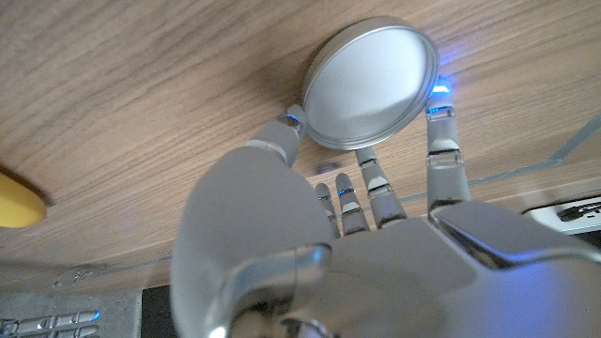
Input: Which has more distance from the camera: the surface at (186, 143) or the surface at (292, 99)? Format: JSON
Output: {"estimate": "surface at (186, 143)"}
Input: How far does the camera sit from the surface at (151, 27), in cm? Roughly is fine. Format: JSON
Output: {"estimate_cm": 10}
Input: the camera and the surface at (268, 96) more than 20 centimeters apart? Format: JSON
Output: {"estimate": false}
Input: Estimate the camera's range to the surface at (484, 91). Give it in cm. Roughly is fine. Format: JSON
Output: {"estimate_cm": 15}
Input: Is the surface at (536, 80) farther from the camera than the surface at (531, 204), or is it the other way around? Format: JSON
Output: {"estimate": "surface at (531, 204)"}
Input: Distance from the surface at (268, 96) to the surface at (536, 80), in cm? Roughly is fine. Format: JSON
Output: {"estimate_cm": 18}
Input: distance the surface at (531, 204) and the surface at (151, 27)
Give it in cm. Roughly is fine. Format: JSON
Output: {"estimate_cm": 53}
